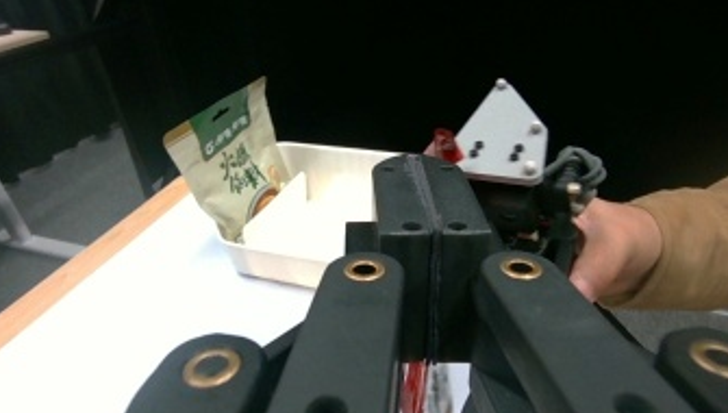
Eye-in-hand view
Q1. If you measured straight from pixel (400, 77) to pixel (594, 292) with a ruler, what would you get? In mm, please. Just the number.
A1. 746

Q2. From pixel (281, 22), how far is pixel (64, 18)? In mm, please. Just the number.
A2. 1944

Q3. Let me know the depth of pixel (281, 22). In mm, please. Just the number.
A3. 1016

